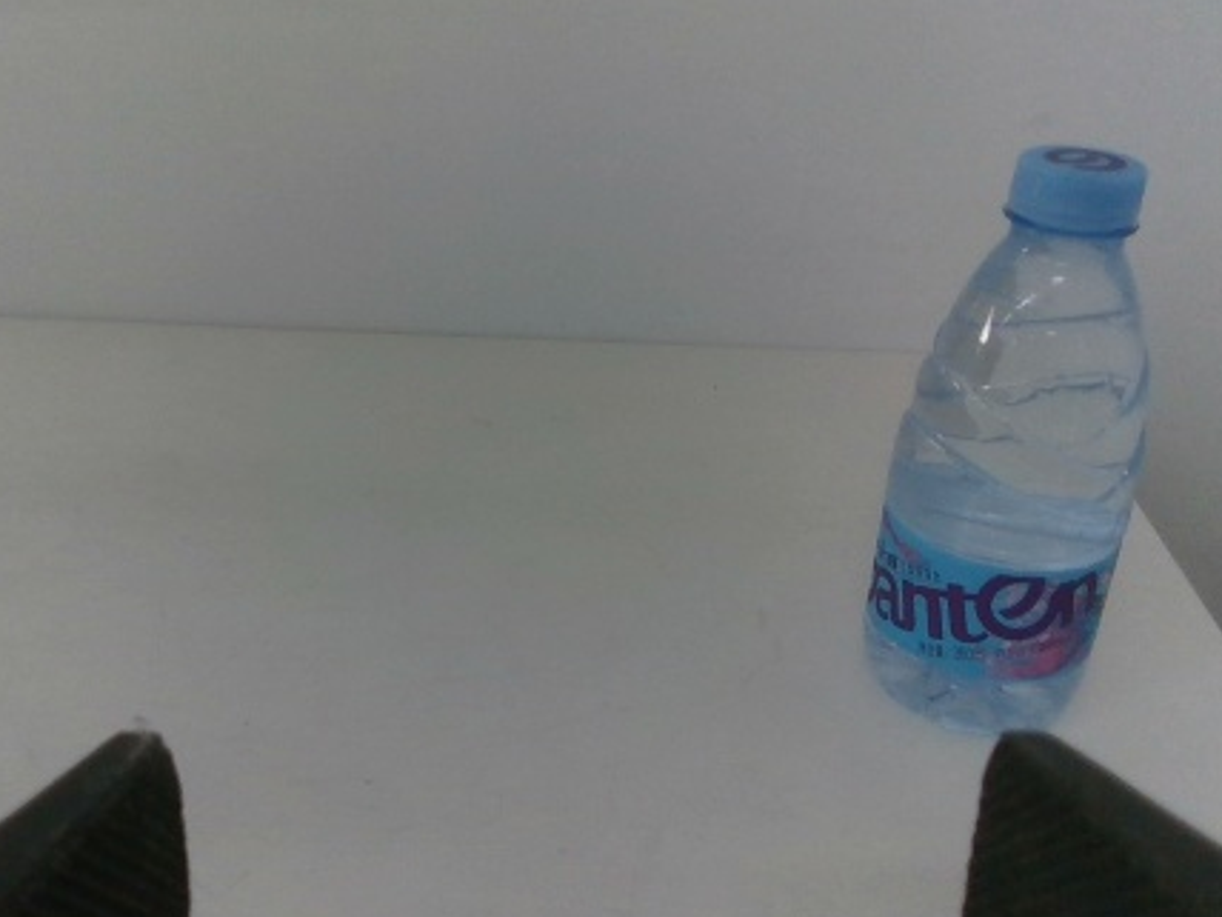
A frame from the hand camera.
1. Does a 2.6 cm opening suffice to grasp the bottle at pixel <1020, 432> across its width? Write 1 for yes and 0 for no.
0
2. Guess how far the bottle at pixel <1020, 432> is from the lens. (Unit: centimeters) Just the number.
34.5
